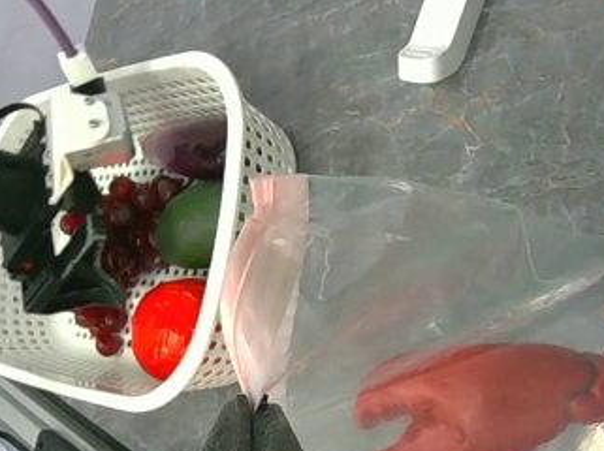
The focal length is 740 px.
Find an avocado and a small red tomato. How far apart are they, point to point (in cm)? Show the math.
Avocado: at (185, 233), depth: about 50.5 cm
Small red tomato: at (168, 312), depth: about 49.5 cm
Offset in the image plane: about 5.5 cm
Depth offset = 50.5 - 49.5 = 1.0 cm
Straight-line distance = sqrt(offset in the image plane^2 + depth offset^2) = sqrt(5.5^2 + 1.0^2) = 5.6 cm
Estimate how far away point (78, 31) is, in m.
0.786
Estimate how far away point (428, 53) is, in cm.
42.6
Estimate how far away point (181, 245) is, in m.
0.509
